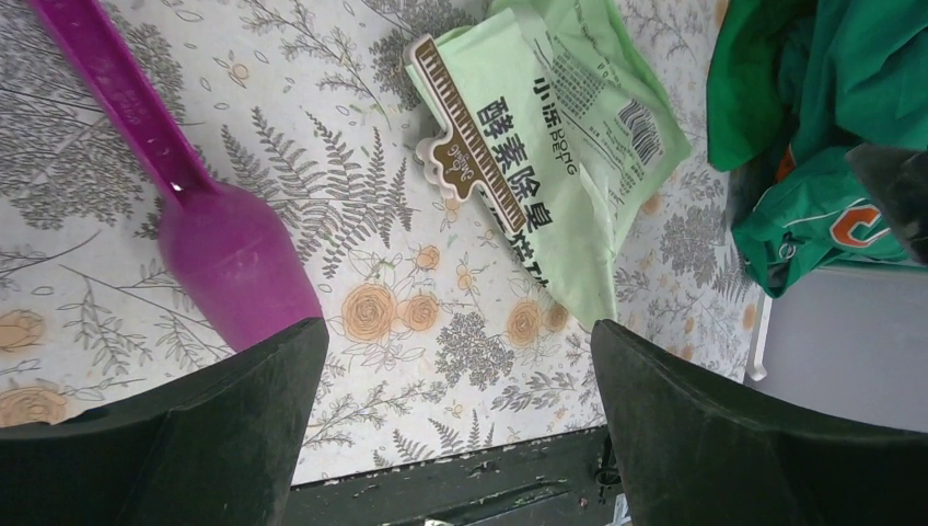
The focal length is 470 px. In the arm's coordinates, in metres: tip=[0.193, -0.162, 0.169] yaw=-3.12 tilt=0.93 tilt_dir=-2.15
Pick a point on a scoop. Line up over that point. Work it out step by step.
Scoop: at (219, 252)
Where the gripper would land: (306, 271)
Offset right in the image ≈ -0.048 m
Offset up in the image ≈ 0.016 m
Image right, in the arm's axes = (cos(yaw), sin(yaw)) = (cos(-3.12), sin(-3.12)) = (-1.000, -0.022)
Image up, in the arm's axes = (-sin(yaw), cos(yaw)) = (0.022, -1.000)
Move = offset right × image right + offset up × image up = -0.048 × (-1.000, -0.022) + 0.016 × (0.022, -1.000) = (0.048, -0.015) m
Target = tip + move = (0.193, -0.162) + (0.048, -0.015) = (0.241, -0.177) m
Length of the move = √(0.048² + (-0.015)²) = 0.050 m
Lined up already (within 0.02 m)? 0.050 ≥ 0.02, so no
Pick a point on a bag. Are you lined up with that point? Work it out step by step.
Bag: at (569, 141)
Where the gripper would land: (306, 271)
Offset right in the image ≈ 0.194 m
Offset up in the image ≈ 0.083 m
Image right, in the arm's axes = (cos(yaw), sin(yaw)) = (cos(-3.12), sin(-3.12)) = (-1.000, -0.022)
Image up, in the arm's axes = (-sin(yaw), cos(yaw)) = (0.022, -1.000)
Move = offset right × image right + offset up × image up = 0.194 × (-1.000, -0.022) + 0.083 × (0.022, -1.000) = (-0.192, -0.087) m
Target = tip + move = (0.193, -0.162) + (-0.192, -0.087) = (0.001, -0.249) m
Length of the move = √((-0.192)² + (-0.087)²) = 0.211 m
Lined up (within 0.02 m)? 0.211 ≥ 0.02, so no
